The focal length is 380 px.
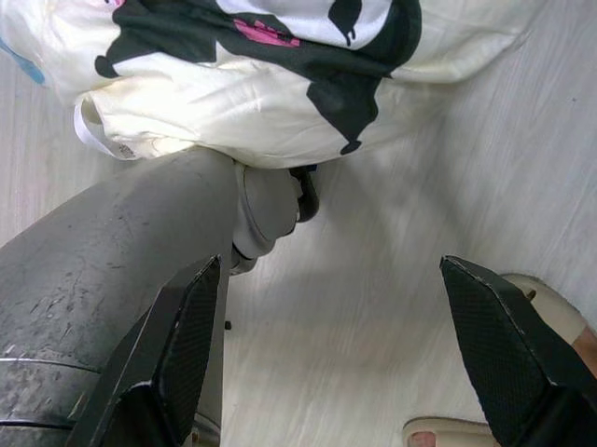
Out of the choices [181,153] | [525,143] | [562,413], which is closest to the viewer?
[562,413]

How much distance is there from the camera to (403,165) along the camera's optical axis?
585 millimetres

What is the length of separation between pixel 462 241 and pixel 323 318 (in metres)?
0.268

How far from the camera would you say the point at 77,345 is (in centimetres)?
9.3

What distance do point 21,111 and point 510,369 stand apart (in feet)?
2.742

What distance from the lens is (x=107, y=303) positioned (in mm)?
106

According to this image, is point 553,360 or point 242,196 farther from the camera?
point 242,196

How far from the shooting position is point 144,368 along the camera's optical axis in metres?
0.068

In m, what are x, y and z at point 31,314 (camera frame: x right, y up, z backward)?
(-0.067, -0.024, -0.094)

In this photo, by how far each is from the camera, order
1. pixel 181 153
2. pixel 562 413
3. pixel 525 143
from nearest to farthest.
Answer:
1. pixel 562 413
2. pixel 181 153
3. pixel 525 143

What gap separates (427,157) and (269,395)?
53.1cm

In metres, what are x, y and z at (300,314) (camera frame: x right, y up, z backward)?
(-0.002, -0.175, -0.684)

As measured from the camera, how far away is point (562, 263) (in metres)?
0.576

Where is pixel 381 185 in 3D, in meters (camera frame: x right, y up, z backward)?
(0.125, 0.050, -0.600)

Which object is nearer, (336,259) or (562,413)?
(562,413)

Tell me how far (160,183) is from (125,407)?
12.1 centimetres

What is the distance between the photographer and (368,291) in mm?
649

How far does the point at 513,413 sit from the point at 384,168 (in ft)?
1.755

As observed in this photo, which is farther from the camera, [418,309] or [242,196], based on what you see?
[418,309]

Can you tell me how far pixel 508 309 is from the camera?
82 mm

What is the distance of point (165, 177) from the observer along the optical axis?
0.179m

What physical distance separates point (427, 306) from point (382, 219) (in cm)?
16.8

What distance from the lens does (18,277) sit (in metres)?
0.103
